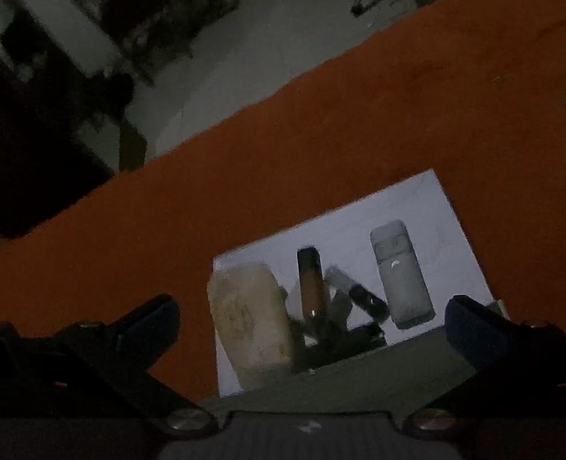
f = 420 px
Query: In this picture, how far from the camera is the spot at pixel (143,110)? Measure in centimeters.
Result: Approximately 260 cm
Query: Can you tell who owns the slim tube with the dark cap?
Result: No, I can't tell who owns it.
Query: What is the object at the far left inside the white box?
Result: A beige, packet-like object
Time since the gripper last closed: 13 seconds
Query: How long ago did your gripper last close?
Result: 13 seconds ago
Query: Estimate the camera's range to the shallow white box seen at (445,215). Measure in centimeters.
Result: Approximately 53 cm
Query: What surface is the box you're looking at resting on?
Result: It is resting on an orange, cloth-like surface.
